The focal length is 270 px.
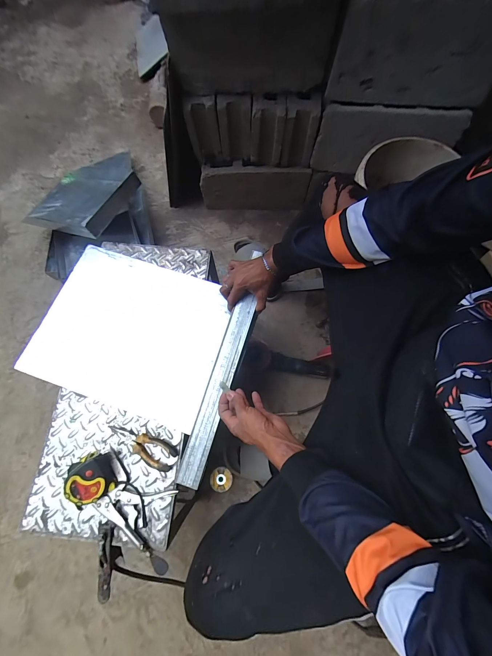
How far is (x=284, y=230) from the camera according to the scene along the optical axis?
43.81 inches

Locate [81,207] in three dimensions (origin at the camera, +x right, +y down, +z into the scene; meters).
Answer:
(-0.581, -0.425, 0.950)

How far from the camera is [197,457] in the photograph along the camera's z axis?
21.43 inches

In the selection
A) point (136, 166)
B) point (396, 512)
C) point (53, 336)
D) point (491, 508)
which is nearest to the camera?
point (491, 508)

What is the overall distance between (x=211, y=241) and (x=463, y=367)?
0.984 meters

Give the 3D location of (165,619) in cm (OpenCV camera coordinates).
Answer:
(-21.6, 78.7, 72.5)

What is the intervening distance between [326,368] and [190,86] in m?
0.933

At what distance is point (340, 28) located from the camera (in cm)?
63.7

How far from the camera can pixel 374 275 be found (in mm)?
460

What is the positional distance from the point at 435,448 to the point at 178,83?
102.3cm

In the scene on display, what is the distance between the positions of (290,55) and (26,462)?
55.53 inches

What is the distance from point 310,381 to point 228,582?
605 mm

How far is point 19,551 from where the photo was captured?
0.783 metres

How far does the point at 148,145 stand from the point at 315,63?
0.869m

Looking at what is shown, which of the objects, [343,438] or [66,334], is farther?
[66,334]

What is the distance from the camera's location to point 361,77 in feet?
2.274

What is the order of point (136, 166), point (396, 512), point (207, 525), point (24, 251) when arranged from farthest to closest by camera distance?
point (136, 166), point (24, 251), point (207, 525), point (396, 512)

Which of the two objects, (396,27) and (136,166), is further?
(136,166)

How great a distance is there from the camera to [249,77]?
78.1 cm

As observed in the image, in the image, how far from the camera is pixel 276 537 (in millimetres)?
366

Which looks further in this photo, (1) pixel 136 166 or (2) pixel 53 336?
(1) pixel 136 166

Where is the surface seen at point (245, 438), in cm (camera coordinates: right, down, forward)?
(0.0, 18.6, 45.2)

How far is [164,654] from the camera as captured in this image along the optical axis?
2.300ft
